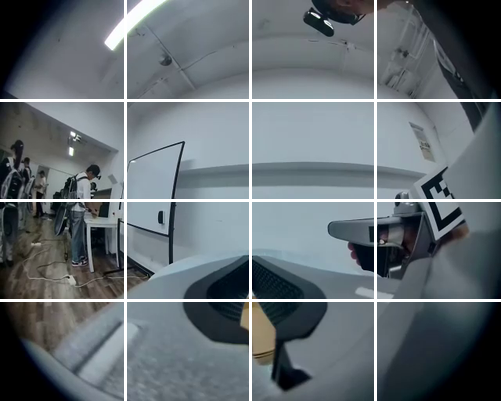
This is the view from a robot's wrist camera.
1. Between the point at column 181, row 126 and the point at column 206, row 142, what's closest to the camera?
the point at column 206, row 142
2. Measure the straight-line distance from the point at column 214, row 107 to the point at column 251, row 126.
69.0 cm
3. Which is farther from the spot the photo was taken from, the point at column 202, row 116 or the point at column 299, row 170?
the point at column 202, row 116
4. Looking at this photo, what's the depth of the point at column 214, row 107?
126.8 cm
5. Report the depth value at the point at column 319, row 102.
95.3 cm
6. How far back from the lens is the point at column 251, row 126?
107.0 cm
